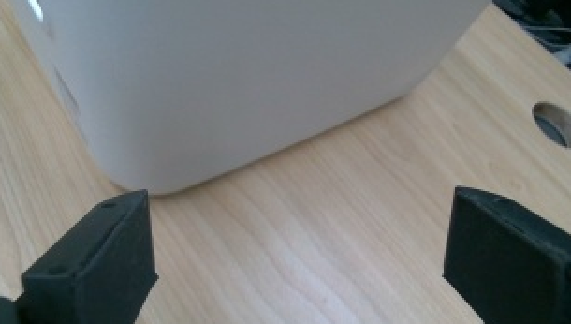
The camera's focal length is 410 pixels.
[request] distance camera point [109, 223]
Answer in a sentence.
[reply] I'd say 0.077 m.
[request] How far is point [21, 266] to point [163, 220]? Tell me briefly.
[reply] About 0.067 m apart.
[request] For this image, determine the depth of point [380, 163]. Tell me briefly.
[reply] 0.274 m, roughly.
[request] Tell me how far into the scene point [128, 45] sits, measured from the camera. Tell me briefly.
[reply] Around 0.119 m.
